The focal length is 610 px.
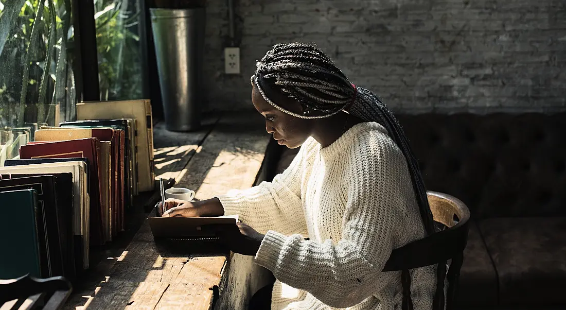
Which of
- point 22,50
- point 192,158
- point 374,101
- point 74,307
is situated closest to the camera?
point 74,307

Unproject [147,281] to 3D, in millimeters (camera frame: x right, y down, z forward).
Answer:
(-320, 299, 1443)

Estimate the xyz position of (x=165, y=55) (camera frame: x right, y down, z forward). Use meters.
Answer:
(-0.57, -0.48, 2.96)

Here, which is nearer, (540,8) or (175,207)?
(175,207)

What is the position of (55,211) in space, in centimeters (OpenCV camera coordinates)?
(-52, 13, 139)

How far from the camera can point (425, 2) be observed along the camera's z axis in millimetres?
3434

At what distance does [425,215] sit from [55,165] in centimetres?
92

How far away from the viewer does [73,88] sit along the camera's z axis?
239 cm

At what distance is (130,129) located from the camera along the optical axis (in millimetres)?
1986

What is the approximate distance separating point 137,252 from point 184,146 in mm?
1241

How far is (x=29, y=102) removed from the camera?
2.00m

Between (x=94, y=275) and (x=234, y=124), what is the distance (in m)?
1.90

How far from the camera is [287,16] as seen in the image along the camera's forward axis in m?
3.48

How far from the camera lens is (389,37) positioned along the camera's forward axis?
11.4 feet

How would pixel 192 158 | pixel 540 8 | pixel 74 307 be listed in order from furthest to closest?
pixel 540 8 > pixel 192 158 > pixel 74 307

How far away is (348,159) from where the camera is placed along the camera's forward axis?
1.53 m

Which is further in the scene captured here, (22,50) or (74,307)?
(22,50)

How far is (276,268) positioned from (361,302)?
291 mm

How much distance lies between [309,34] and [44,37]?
67.3 inches

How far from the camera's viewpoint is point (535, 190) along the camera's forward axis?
2.98m

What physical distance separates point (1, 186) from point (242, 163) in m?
1.29

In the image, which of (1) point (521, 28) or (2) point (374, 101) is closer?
(2) point (374, 101)

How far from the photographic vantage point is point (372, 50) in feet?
11.5
